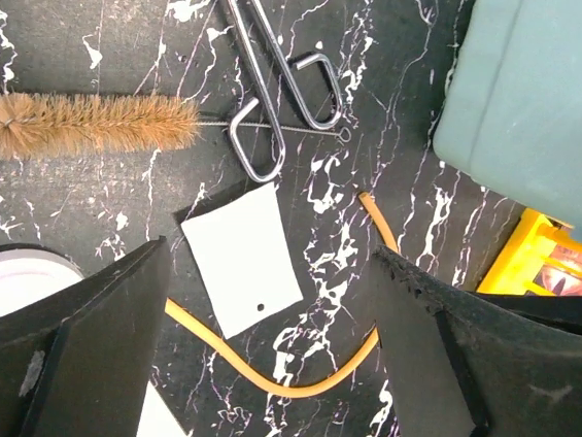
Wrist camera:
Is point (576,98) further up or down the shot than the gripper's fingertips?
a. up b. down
a
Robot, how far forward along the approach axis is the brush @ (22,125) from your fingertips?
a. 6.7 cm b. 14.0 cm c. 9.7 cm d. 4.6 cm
d
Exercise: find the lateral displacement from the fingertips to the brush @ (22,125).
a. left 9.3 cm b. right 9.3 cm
a
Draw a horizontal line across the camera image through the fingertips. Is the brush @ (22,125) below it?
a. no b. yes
a
